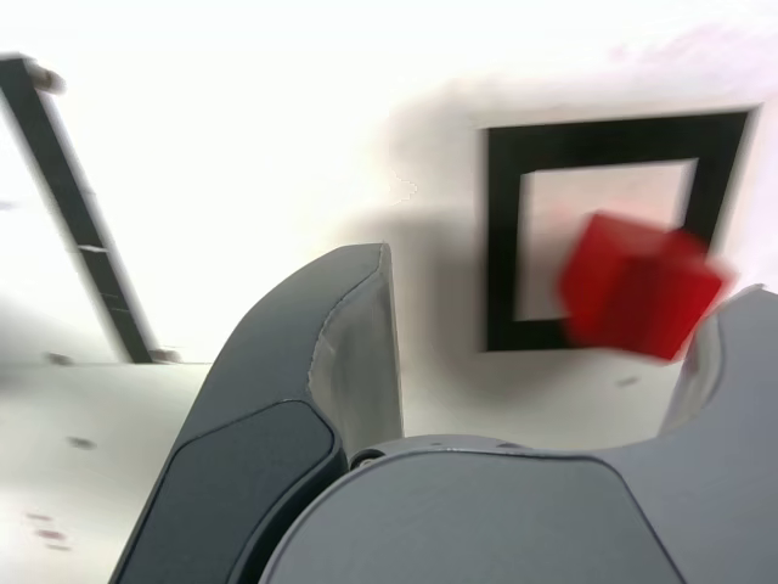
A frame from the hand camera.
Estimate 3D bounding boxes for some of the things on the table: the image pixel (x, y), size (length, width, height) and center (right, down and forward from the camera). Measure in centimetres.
1. red cube: [629, 285], [4.1, 4.0, 4.4], [9.4, -0.3, 18.4] cm

